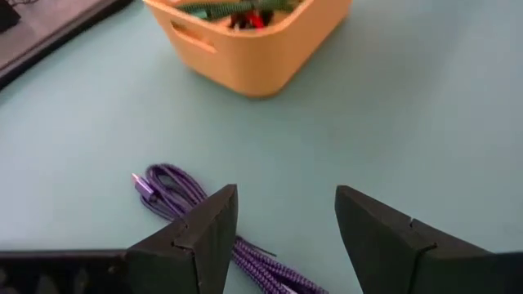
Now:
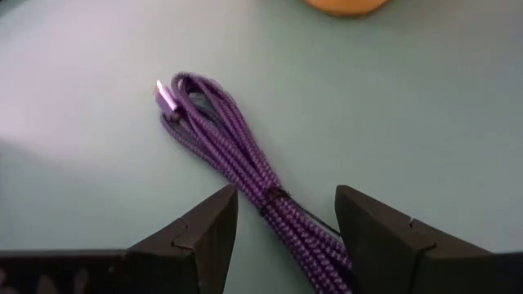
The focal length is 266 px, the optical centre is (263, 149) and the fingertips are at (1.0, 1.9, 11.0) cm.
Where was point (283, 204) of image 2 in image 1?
[241, 247]
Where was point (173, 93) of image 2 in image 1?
[148, 181]
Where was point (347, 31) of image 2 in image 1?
[265, 108]
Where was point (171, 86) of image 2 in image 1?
[145, 176]
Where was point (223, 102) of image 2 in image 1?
[185, 180]
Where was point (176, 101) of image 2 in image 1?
[151, 186]
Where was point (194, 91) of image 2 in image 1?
[160, 174]
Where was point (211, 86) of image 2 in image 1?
[174, 170]
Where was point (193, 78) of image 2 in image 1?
[160, 167]
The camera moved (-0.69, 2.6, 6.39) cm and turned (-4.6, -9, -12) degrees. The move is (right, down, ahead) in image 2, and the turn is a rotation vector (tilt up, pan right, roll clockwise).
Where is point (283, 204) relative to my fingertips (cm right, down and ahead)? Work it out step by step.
In image 1: (241, 247)
Lens distortion: small
Without the rotation = (241, 247) rotated by (4.6, 9, 12) degrees = (265, 221)
Shift in x = 265 - 283 = -18 px
Pixels from centre = 265 - 263 = 2 px
Depth = (focal length * move right - pixels from centre * move ahead) / shift = (266 * (-0.69) - 2 * 6.39) / (-18) = (-183.54 - 12.78) / (-18) = -196.32 / (-18) = 10.9 cm
Right of the camera = (x - centre x) * depth / focal length = (283 - 263) * 10.9 / 266 = 0.8 cm
Down from the camera = (y - centre y) * depth / focal length = (204 - 149) * 10.9 / 266 = 2.3 cm
Offset = (right, down, depth) - fingertips = (0.8, 2.3, 10.9) - (1.0, 1.9, 11.0) = (-0.2, 0.4, -0.1) cm
Would closing now pinch that exact spot? yes
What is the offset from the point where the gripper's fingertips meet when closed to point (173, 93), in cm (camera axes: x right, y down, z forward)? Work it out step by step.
In image 1: (148, 181)
Lens distortion: small
Without the rotation = (148, 181) rotated by (4.6, 9, 12) degrees = (193, 140)
Shift in y = 140 - 93 = 47 px
Pixels from centre = 140 - 149 = -9 px
Depth = (focal length * move down - pixels from centre * move ahead) / shift = (266 * 2.6 - (-9) * 6.39) / 47 = (691.6 - (-57.51)) / 47 = 749.11 / 47 = 15.9 cm
Right of the camera = (x - centre x) * depth / focal length = (173 - 263) * 15.9 / 266 = -5.4 cm
Down from the camera = (y - centre y) * depth / focal length = (93 - 149) * 15.9 / 266 = -3.3 cm
Offset = (right, down, depth) - fingertips = (-5.4, -3.3, 15.9) - (1.0, 1.9, 11.0) = (-6.4, -5.2, 4.9) cm
Would closing now pinch that exact spot? no
